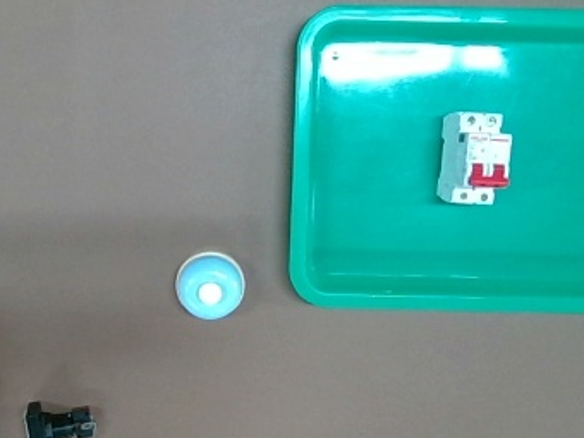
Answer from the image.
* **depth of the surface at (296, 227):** 23.8 inches
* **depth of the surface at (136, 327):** 24.5 inches
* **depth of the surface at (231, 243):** 24.4 inches
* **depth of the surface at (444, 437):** 26.3 inches
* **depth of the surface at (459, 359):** 25.9 inches
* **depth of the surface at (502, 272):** 25.6 inches
